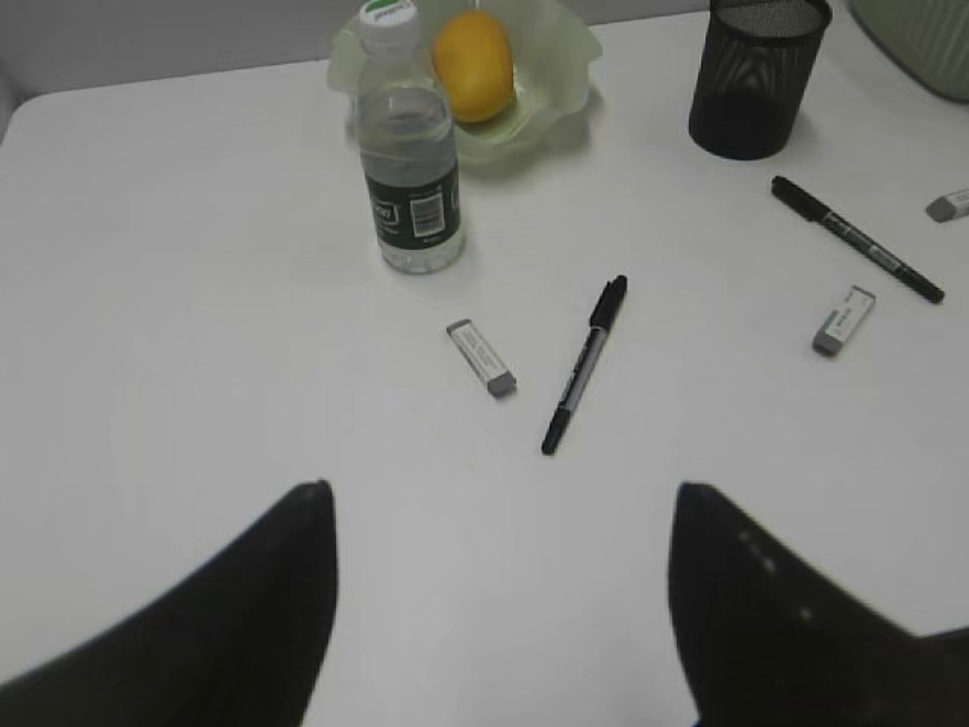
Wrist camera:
> Suppose the image is cut in two down the middle and only the right piece is saved. Is the eraser at x=850, y=314 in the saved piece?
yes
> Suppose the eraser at x=850, y=314 is pushed on its left side, camera view. Does it slide toward the bottle at x=405, y=127?
no
